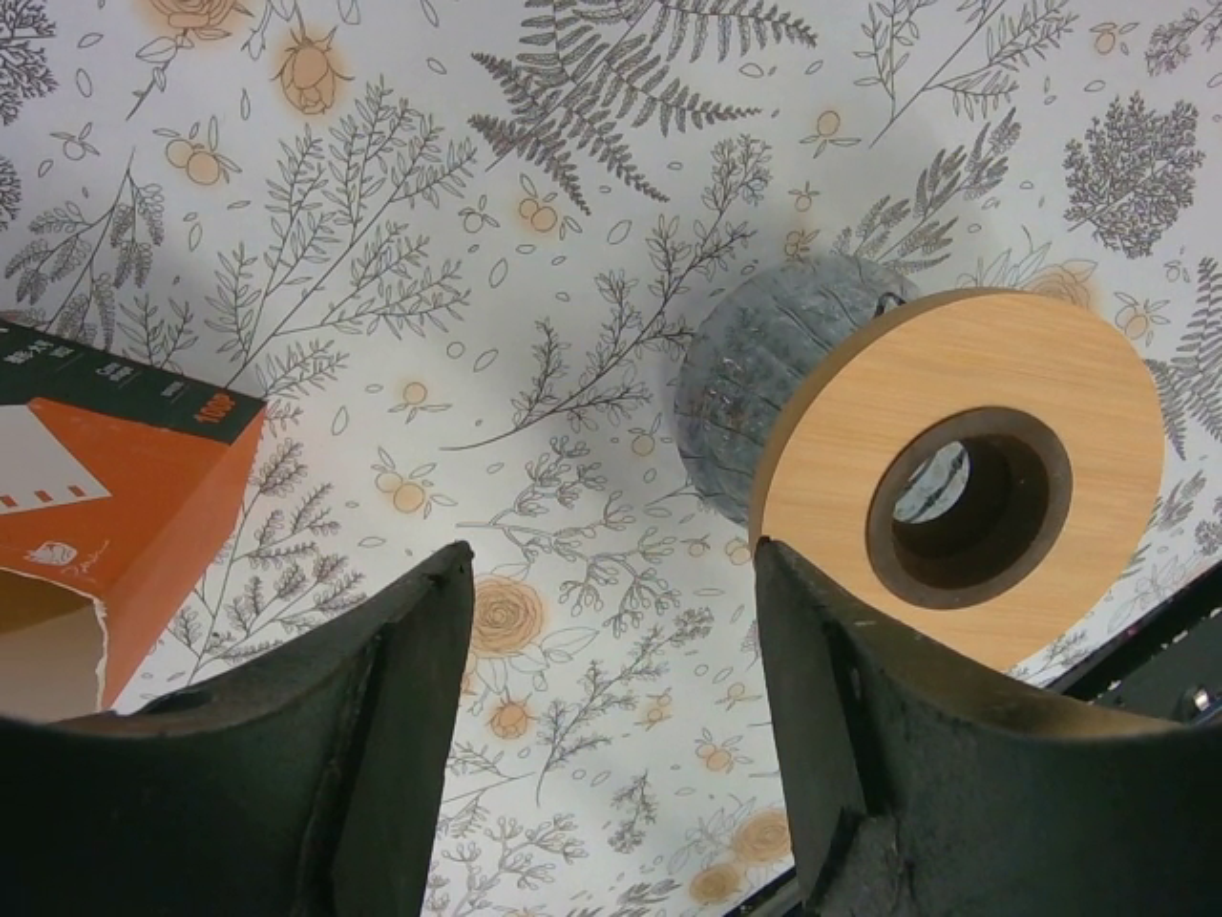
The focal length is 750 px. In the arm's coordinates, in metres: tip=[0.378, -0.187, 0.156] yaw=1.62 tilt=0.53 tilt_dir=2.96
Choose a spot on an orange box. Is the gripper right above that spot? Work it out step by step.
Orange box: pixel (125, 457)
Where the gripper would land: (563, 381)
Error right in the image ≈ -0.124 m
Error up in the image ≈ 0.000 m
Image right, in the arm's axes = (cos(yaw), sin(yaw)) = (cos(1.62), sin(1.62)) = (-0.049, 0.999)
Image up, in the arm's axes = (-sin(yaw), cos(yaw)) = (-0.999, -0.049)
Move = error right * image right + error up * image up = -0.124 * (-0.049, 0.999) + 0.000 * (-0.999, -0.049) = (0.006, -0.124) m
Goal = tip + move = (0.378, -0.187) + (0.006, -0.124) = (0.384, -0.311) m
Distance to move = sqrt(0.006^2 + (-0.124)^2) = 0.124 m
Lined up (within 0.02 m)? 0.124 >= 0.02, so no
